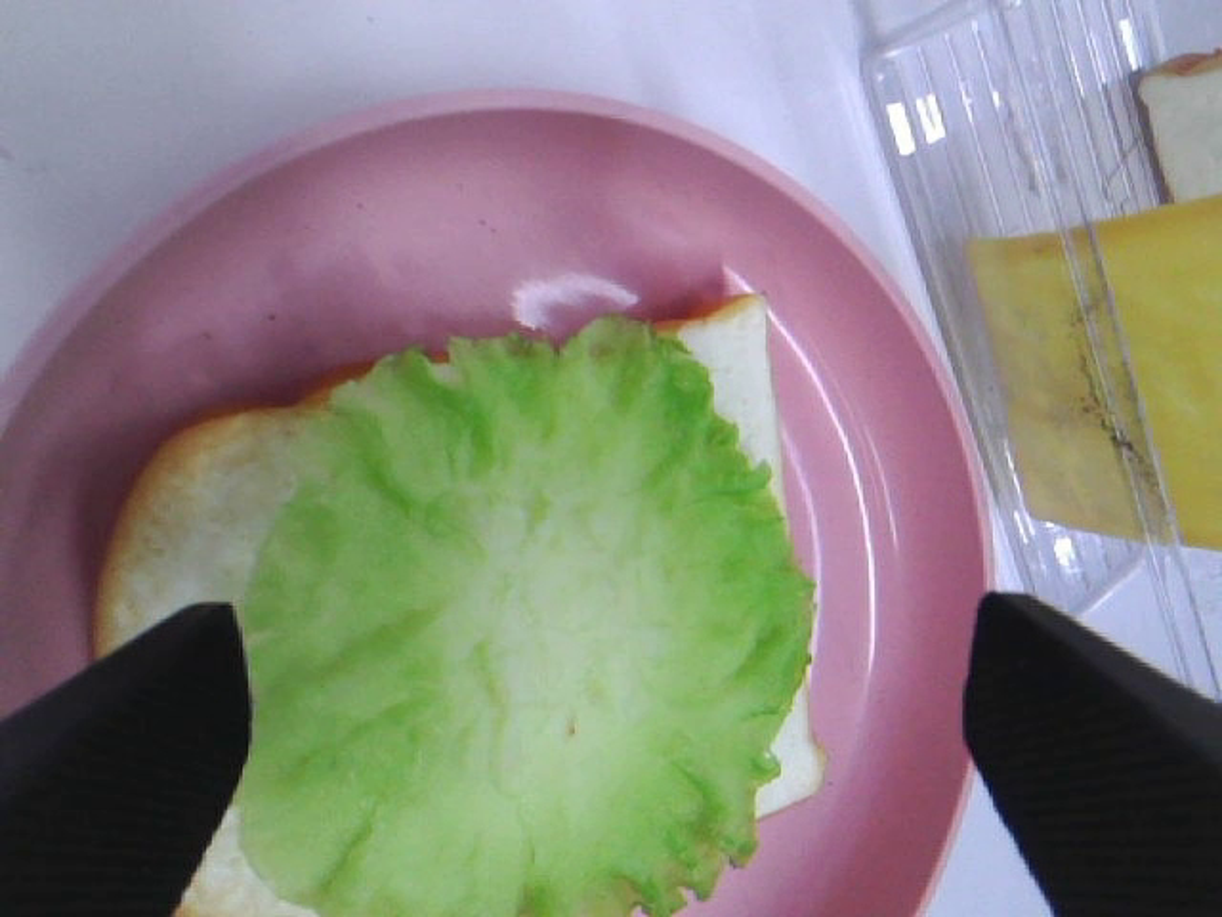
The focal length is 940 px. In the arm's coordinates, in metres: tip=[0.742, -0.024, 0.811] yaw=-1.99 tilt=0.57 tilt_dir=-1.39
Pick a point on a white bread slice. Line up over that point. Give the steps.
White bread slice: pixel (197, 514)
Spot straight below the gripper: (475, 587)
Offset right in the image: about -0.043 m
Offset up in the image: about 0.015 m
Image right, in the arm's axes = (cos(yaw), sin(yaw)) = (cos(-1.99), sin(-1.99)) = (-0.407, -0.913)
Image up, in the arm's axes = (-sin(yaw), cos(yaw)) = (0.913, -0.407)
Move = offset right * image right + offset up * image up = -0.043 * (-0.407, -0.913) + 0.015 * (0.913, -0.407) = (0.031, 0.033) m
Goal = tip + move = (0.742, -0.024) + (0.031, 0.033) = (0.773, 0.009) m
Distance to move = sqrt(0.031^2 + 0.033^2) = 0.045 m
Lined up before the move (within 0.02 m)? 0.045 >= 0.02, so no
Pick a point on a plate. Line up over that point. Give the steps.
Plate: pixel (417, 220)
Spot straight below the gripper: (475, 587)
Offset right in the image: about -0.005 m
Offset up in the image: about 0.063 m
Image right, in the arm's axes = (cos(yaw), sin(yaw)) = (cos(-1.99), sin(-1.99)) = (-0.407, -0.913)
Image up, in the arm's axes = (-sin(yaw), cos(yaw)) = (0.913, -0.407)
Move = offset right * image right + offset up * image up = -0.005 * (-0.407, -0.913) + 0.063 * (0.913, -0.407) = (0.060, -0.021) m
Goal = tip + move = (0.742, -0.024) + (0.060, -0.021) = (0.802, -0.045) m
Distance to move = sqrt(0.060^2 + (-0.021)^2) = 0.064 m
Lined up before the move (within 0.02 m)? 0.064 >= 0.02, so no
